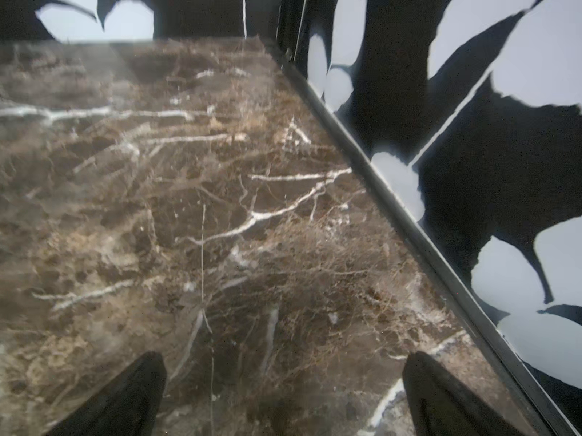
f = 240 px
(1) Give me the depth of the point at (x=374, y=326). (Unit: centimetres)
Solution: 19.3 centimetres.
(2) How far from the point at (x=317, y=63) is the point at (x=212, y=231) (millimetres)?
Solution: 357 millimetres.
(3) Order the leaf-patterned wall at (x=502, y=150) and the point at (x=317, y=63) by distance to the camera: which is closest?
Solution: The leaf-patterned wall at (x=502, y=150).
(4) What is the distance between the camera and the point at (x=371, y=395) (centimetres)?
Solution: 16.7 centimetres.
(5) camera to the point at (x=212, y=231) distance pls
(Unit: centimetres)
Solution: 20.8 centimetres.
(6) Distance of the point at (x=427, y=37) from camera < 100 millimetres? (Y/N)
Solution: N.
